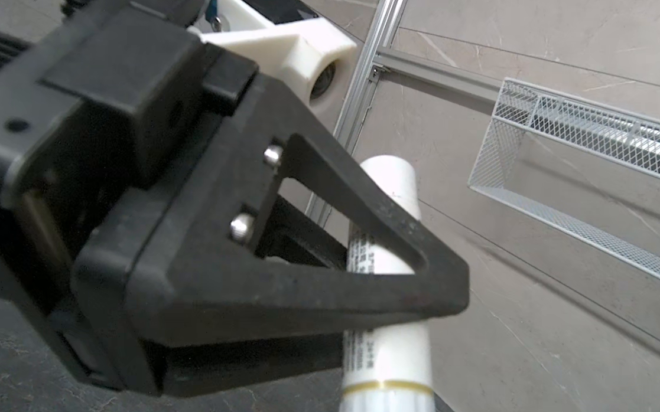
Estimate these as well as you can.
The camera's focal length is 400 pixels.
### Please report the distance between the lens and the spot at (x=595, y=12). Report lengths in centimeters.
49.2

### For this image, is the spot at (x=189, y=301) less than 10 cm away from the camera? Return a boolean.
true

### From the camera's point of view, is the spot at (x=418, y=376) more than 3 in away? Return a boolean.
true

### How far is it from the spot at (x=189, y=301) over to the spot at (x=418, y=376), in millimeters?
59

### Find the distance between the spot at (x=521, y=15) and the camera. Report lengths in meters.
0.572

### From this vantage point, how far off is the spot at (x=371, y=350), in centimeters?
10.2

